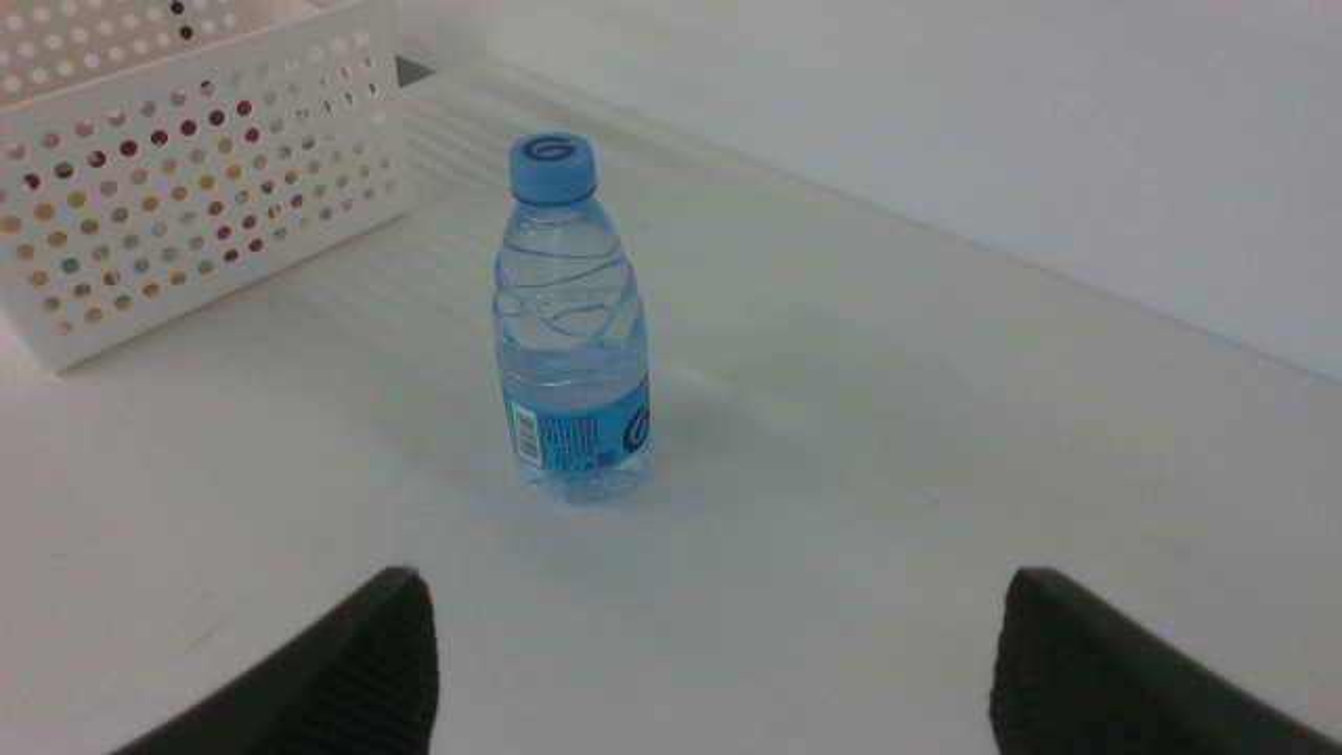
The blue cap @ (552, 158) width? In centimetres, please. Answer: 3.0 centimetres
